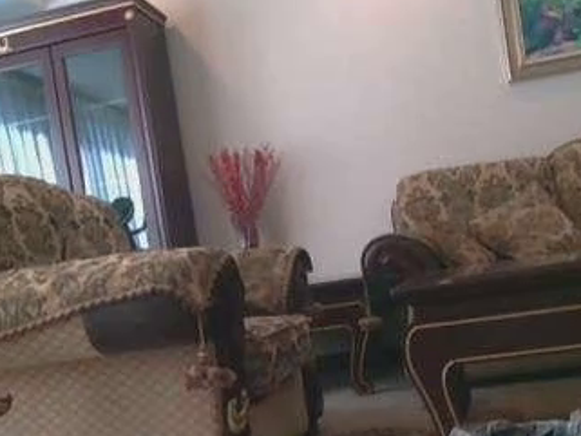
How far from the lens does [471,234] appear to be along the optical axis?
127.53 inches

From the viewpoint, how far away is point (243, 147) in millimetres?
4096

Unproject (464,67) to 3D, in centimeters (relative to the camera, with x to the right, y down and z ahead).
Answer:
(91.9, -78.3, 382.3)

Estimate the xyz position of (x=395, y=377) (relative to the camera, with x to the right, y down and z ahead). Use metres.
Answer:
(0.495, 0.748, 3.276)

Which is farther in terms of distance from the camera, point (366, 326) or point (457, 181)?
point (457, 181)

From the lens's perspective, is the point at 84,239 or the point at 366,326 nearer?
the point at 84,239

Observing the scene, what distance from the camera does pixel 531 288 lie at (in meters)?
1.656

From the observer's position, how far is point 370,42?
3.949 m

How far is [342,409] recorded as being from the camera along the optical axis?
281.1 centimetres

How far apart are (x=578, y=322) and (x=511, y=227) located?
1.586 m

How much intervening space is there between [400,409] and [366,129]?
5.775 feet

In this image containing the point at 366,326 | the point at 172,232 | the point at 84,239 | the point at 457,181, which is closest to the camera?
the point at 84,239

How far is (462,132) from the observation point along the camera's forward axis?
150.11 inches

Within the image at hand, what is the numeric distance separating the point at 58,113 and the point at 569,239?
2661 mm

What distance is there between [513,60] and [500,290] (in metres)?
2.397

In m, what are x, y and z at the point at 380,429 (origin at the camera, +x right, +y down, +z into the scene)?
(0.317, 0.737, 2.413)

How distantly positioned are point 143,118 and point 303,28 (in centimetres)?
101.3

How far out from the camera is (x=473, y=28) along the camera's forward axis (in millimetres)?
3819

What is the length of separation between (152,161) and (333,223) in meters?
1.020

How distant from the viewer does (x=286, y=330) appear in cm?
202.6

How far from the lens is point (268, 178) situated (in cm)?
399.5

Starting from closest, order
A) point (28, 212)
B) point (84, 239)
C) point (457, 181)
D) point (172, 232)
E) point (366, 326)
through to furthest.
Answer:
point (28, 212) → point (84, 239) → point (366, 326) → point (457, 181) → point (172, 232)

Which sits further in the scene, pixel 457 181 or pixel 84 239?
pixel 457 181
